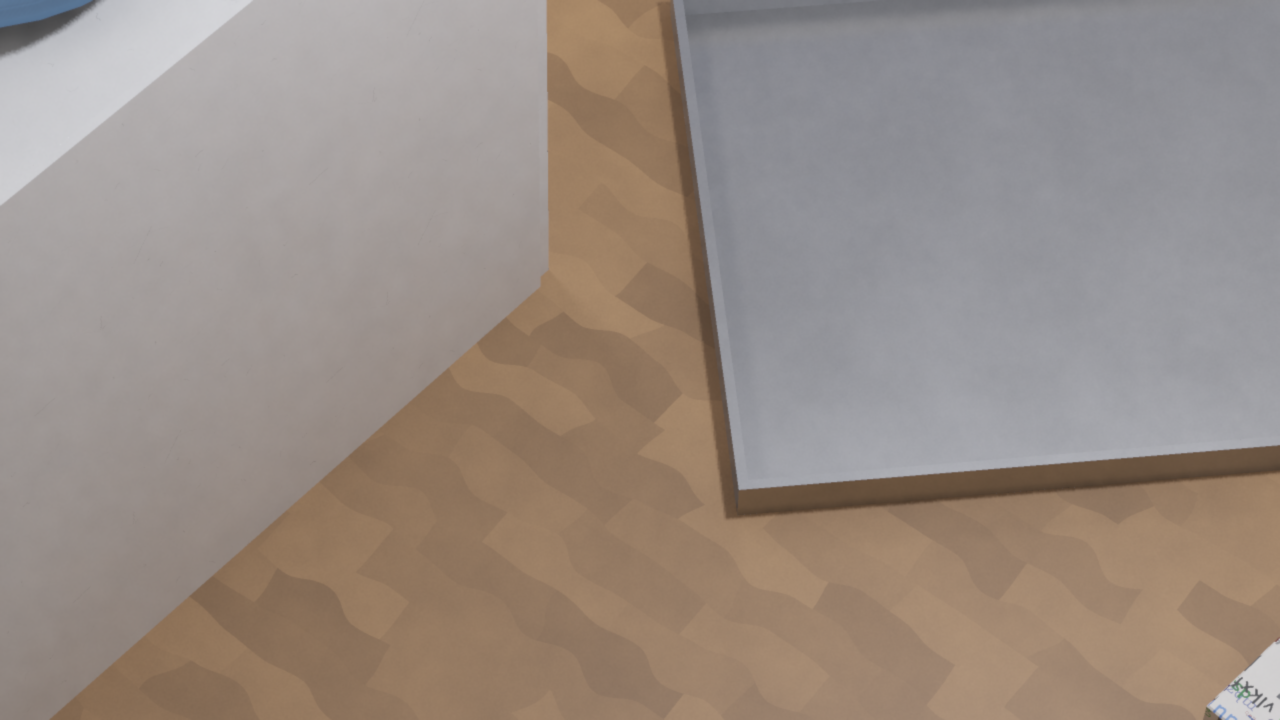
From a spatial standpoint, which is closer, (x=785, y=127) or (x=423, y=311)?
(x=423, y=311)

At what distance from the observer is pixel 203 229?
1659mm

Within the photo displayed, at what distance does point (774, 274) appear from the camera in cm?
193.8

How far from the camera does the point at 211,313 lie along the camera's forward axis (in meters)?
1.707

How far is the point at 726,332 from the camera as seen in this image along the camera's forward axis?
6.232 feet

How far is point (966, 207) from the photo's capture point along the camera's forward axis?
1.958 m

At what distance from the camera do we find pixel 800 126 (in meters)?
1.981

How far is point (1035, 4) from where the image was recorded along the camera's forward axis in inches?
79.51

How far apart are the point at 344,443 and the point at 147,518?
5.12 inches

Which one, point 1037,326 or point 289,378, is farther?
point 1037,326

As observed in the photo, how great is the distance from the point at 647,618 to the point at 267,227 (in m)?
0.264

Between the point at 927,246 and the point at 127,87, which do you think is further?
the point at 927,246

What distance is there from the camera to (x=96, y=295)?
1625mm

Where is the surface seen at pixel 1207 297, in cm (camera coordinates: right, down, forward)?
(25.1, -2.8, 193.4)

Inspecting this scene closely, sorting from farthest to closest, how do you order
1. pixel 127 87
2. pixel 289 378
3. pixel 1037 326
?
pixel 1037 326, pixel 289 378, pixel 127 87

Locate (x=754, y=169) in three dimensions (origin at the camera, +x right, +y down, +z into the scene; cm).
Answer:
(5.1, -8.6, 196.8)

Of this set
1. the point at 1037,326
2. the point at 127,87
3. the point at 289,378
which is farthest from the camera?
the point at 1037,326

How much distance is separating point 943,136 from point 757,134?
3.31 inches

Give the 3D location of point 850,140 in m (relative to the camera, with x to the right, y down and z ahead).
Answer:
(0.095, -0.099, 1.977)

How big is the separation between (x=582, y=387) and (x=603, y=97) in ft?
0.511

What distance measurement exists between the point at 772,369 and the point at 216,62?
1.321 ft

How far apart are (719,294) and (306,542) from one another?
0.211 m

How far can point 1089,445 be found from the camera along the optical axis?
1.893 meters
